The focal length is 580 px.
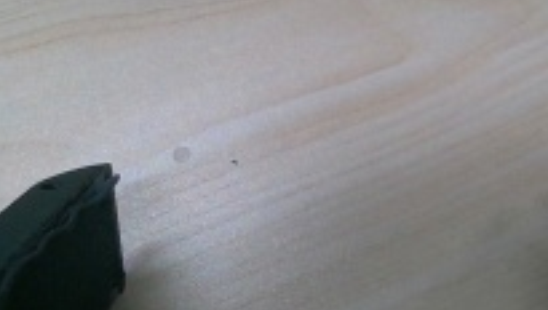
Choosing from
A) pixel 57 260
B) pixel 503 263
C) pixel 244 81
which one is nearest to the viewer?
pixel 57 260

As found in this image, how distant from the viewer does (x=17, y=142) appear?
0.12 m

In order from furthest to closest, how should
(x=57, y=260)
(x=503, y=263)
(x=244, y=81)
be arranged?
(x=244, y=81) > (x=503, y=263) > (x=57, y=260)

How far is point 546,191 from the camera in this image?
112mm

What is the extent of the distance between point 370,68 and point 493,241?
0.05m

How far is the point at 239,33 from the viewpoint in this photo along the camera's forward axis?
5.25 inches

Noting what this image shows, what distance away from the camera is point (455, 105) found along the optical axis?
122 mm

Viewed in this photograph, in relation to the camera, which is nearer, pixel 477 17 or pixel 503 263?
pixel 503 263

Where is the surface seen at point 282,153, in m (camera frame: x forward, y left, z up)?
(0.118, -0.002, 0.000)

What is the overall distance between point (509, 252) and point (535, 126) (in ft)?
0.10

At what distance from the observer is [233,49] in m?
0.13

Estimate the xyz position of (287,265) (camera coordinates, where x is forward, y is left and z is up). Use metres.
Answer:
(0.107, -0.003, -0.020)

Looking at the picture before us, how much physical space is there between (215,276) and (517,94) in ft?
0.24

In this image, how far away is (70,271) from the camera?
0.07m

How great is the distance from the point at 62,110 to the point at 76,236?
0.186 feet

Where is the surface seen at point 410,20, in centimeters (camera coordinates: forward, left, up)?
(13.3, -3.2, 3.1)

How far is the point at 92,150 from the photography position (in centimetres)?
12.0

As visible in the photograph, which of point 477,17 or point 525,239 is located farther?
point 477,17

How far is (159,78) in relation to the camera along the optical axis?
0.420 feet

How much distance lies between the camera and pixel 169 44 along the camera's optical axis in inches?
5.22

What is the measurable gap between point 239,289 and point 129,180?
0.104 ft

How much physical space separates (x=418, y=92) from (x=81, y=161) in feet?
0.23
